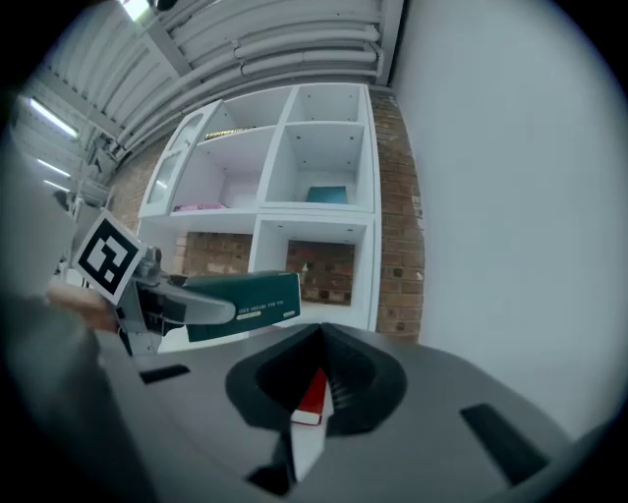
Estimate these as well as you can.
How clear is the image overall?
It is somewhat soft and distorted by the fisheye lens, with dark corners, but the main objects are easy to make out.

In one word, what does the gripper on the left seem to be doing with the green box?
Holding

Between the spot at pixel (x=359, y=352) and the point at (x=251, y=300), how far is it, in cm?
14.9 centimeters

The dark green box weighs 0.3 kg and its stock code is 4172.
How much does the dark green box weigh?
The dark green box weighs 0.3 kg.

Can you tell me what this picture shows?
A fisheye view from a gripper shows a white shelving unit against a brick wall, with a dark green box held in front of it by another gripper that has a black-and-white marker.

